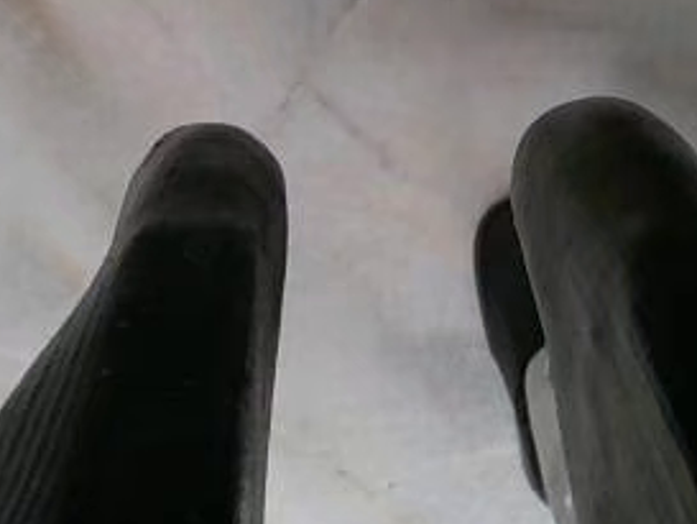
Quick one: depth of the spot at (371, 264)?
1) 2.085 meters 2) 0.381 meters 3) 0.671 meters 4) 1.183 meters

3

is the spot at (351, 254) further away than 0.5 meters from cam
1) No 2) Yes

2

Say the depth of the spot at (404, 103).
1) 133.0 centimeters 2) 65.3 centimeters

2

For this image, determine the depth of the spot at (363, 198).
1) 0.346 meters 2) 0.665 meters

2

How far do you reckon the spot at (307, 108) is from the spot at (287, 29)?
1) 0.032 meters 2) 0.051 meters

2

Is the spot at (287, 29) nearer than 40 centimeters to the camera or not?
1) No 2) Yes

1

